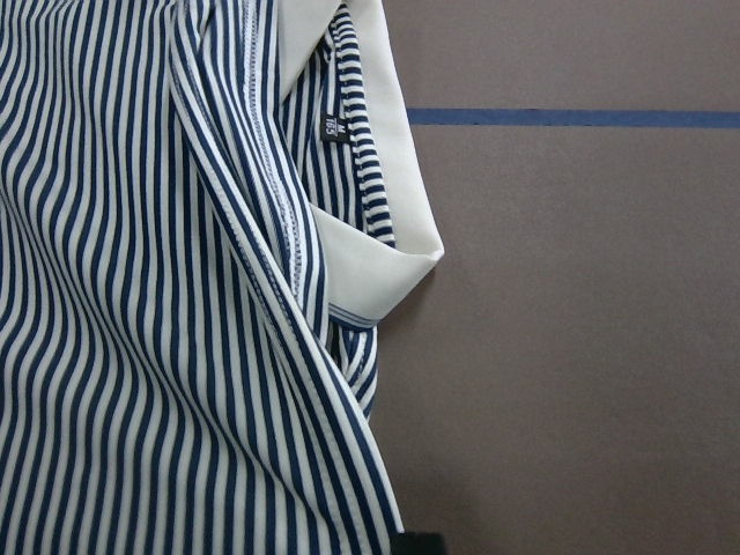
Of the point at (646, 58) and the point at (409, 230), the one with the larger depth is the point at (646, 58).
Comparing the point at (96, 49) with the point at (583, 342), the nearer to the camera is the point at (583, 342).
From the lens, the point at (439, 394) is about 217 millimeters away.
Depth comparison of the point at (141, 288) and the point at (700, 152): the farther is the point at (700, 152).
